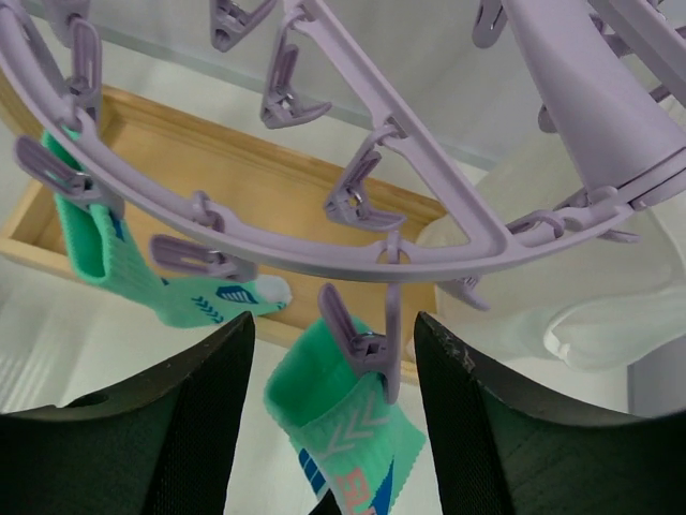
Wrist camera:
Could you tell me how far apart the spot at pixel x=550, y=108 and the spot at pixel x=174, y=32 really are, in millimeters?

602

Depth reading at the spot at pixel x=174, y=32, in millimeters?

599

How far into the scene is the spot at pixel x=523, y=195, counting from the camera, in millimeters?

380

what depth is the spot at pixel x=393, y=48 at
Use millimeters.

543

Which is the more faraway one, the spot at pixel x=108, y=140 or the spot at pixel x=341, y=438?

spot at pixel x=108, y=140

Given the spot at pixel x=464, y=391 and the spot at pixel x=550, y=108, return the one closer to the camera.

spot at pixel x=464, y=391

